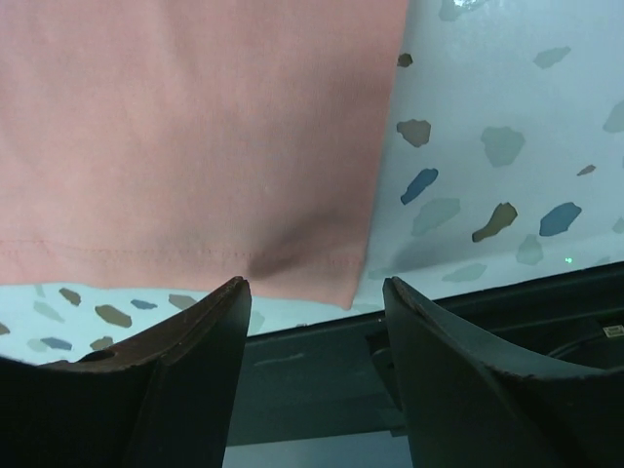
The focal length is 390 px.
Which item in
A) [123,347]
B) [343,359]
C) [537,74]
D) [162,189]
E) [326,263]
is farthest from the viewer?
[343,359]

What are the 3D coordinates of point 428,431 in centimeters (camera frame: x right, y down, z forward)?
(2.7, 4.7, 9.3)

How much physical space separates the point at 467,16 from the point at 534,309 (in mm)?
126

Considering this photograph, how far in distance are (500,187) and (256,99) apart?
3.30 inches

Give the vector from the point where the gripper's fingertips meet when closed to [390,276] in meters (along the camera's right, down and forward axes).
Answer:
(0.031, -0.003, 0.010)

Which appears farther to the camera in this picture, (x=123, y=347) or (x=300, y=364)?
(x=300, y=364)

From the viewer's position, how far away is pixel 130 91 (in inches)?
4.36

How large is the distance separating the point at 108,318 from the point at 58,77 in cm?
12.0

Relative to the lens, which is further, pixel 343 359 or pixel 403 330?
pixel 343 359

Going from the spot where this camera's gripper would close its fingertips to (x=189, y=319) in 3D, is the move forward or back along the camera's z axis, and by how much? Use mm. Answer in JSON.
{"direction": "back", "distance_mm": 50}

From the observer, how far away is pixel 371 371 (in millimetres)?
203

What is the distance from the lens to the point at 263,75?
10.7 centimetres

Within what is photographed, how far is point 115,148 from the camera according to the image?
12.4 centimetres

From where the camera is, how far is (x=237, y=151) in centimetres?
12.3

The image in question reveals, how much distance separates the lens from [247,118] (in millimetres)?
115

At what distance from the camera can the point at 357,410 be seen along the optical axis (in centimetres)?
23.4

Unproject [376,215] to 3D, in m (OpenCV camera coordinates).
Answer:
(0.020, -0.009, 0.138)

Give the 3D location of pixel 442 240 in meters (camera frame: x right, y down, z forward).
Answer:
(0.046, 0.000, 0.145)

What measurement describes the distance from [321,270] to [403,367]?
0.053 m

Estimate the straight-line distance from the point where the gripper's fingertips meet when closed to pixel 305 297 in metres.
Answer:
0.023

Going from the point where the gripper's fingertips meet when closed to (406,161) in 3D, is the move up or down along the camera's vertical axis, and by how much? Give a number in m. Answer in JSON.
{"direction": "up", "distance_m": 0.043}

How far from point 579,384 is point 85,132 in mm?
139

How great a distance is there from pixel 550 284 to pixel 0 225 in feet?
0.728

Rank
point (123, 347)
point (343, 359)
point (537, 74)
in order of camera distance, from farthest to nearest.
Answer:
point (343, 359)
point (537, 74)
point (123, 347)

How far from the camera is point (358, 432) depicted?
253mm

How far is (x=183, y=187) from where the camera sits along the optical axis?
0.133 meters

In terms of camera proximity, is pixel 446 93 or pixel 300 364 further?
pixel 300 364
